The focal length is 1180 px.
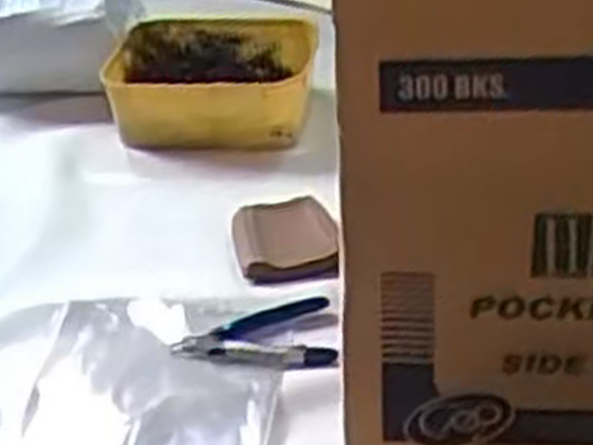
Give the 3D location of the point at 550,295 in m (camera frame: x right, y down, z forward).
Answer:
(0.137, 0.040, 0.651)

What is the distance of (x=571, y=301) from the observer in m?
0.652

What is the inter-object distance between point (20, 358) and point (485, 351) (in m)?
0.346

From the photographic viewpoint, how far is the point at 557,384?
2.240 feet

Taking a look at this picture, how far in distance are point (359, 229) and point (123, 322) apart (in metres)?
0.306

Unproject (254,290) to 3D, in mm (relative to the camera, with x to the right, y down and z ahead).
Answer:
(-33, 52, 903)

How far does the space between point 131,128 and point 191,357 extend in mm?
336

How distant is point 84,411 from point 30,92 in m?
0.558

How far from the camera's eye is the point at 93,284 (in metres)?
1.033

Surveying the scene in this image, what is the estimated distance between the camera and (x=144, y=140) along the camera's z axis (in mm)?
1134

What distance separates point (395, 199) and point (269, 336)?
0.905ft

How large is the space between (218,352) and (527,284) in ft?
0.918

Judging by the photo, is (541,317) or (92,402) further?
(92,402)

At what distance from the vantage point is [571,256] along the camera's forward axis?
637 mm

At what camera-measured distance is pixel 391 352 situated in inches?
26.80

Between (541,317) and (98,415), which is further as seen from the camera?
(98,415)

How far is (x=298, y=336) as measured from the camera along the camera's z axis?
0.875 metres

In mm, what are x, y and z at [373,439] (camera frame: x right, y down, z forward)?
(46, 131, 715)

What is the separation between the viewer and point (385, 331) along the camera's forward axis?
67.2cm

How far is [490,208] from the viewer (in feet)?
2.037
